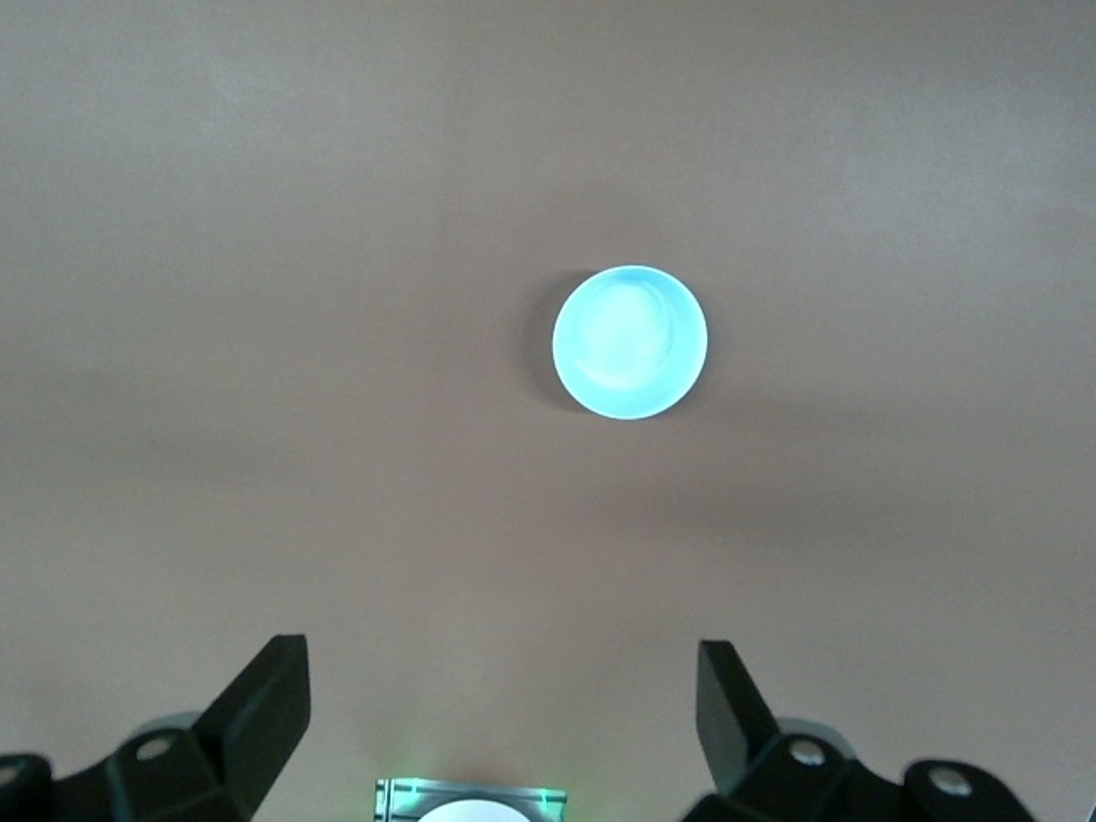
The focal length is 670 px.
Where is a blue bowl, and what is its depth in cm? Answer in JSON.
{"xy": [629, 339], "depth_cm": 55.2}
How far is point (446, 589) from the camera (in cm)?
61.7
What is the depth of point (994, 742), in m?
0.688
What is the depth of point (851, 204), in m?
0.530
